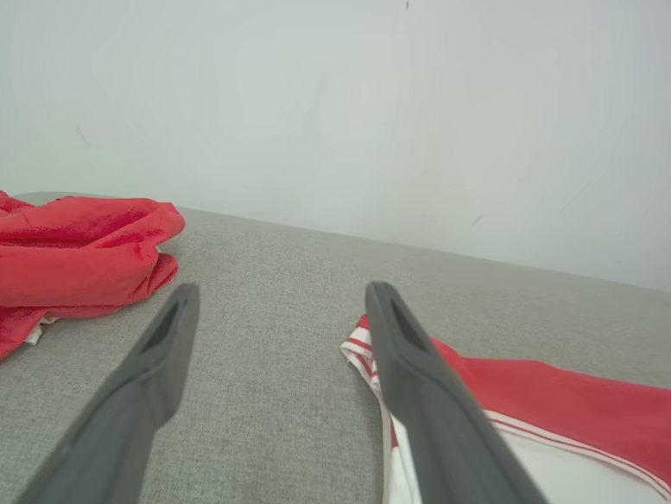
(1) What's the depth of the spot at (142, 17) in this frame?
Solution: 50.1 centimeters
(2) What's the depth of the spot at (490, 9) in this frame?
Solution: 54.5 centimeters
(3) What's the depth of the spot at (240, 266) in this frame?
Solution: 34.8 centimeters
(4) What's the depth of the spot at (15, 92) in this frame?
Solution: 51.4 centimeters
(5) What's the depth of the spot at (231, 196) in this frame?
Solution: 60.4 centimeters
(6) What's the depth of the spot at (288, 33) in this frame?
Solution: 52.9 centimeters
